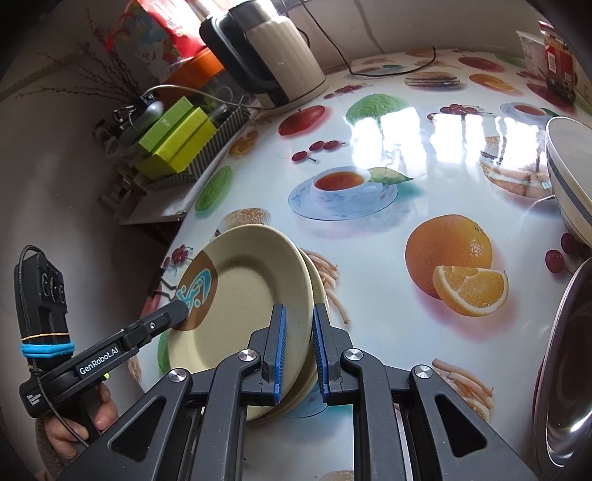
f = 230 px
### Is the surface at (x=473, y=308) nearer to the point the photo was taken from than the surface at (x=268, y=423)? Yes or no?
yes

### Is the surface at (x=465, y=376) nearer to the point the photo was taken from than the surface at (x=241, y=332)? Yes or no?
yes

### Is the surface at (x=446, y=368) nearer to the point the photo was taken from than the surface at (x=246, y=288)? Yes or no?
yes

### From this vantage point, how far off is the surface at (x=325, y=273)?
It's 172 millimetres away.

